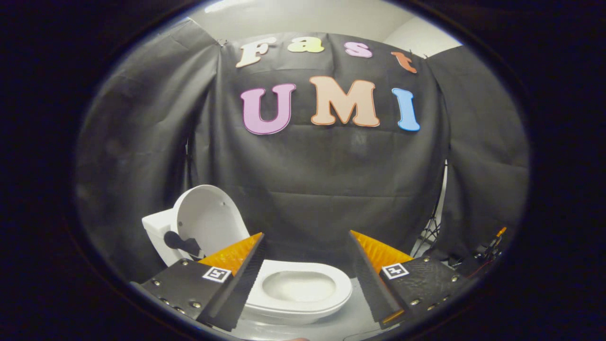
Question: Find the distance between pixel (x=207, y=77) and the camera. In mm, please. Number only.
Answer: 621

Question: Where along the depth axis is pixel (x=315, y=180), counting from the camera? In mm, please. Number only.
Answer: 753

Question: Work out how far pixel (x=315, y=180) is from pixel (x=342, y=121). In mm, please. Number only.
Answer: 362

Question: what depth is pixel (x=342, y=121) at
In mm, please. Number only.
Answer: 706

Question: So how far is pixel (x=207, y=77) from pixel (x=289, y=85)? In mm, please. Number only.
Answer: 561

